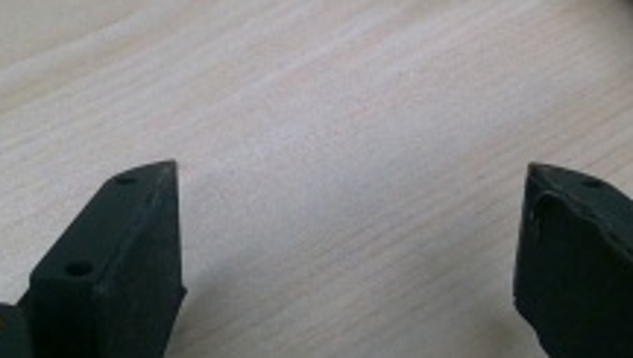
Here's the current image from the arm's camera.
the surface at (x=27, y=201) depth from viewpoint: 11.7 cm
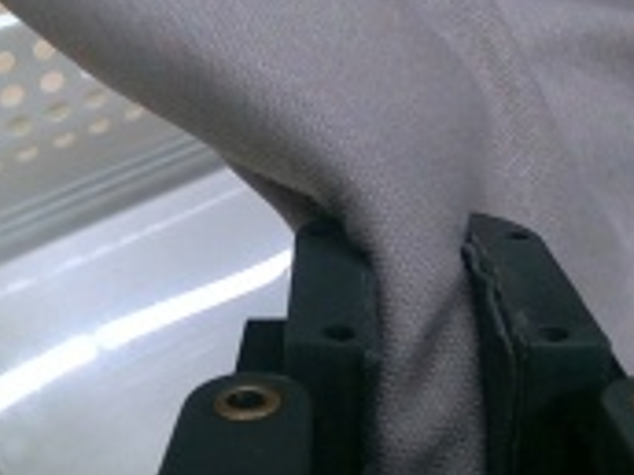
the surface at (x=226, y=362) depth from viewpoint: 30.2 cm
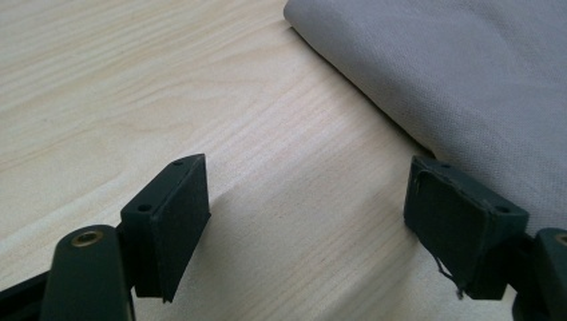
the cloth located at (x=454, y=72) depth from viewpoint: 10.8 cm
